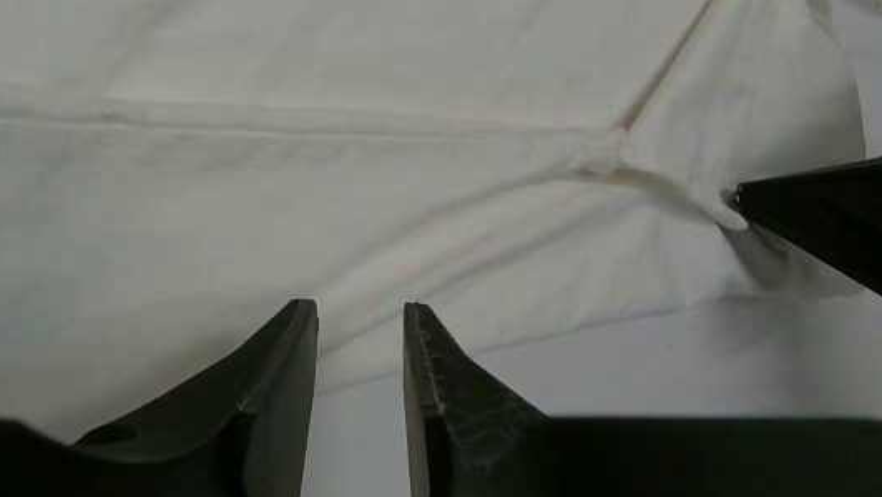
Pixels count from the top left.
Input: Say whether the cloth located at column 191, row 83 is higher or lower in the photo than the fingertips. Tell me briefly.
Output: The cloth located at column 191, row 83 is higher in the photo.
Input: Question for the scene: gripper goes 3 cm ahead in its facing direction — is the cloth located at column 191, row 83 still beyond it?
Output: yes
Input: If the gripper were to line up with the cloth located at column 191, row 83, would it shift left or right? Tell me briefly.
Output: Relative to the gripper, the cloth located at column 191, row 83 is on the left.
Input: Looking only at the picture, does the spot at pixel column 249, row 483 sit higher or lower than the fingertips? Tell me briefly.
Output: The spot at pixel column 249, row 483 is lower in the picture.
